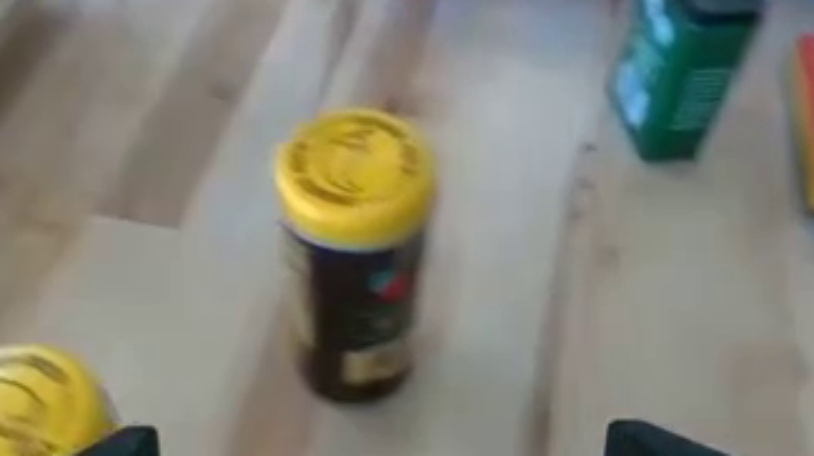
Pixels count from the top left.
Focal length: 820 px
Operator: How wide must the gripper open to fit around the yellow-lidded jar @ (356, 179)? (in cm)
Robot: About 4.2 cm
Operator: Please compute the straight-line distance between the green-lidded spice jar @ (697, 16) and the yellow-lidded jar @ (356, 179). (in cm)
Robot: About 19.2 cm
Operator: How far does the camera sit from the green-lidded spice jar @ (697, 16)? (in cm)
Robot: About 33.1 cm
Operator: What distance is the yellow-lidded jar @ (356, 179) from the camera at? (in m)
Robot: About 0.239 m
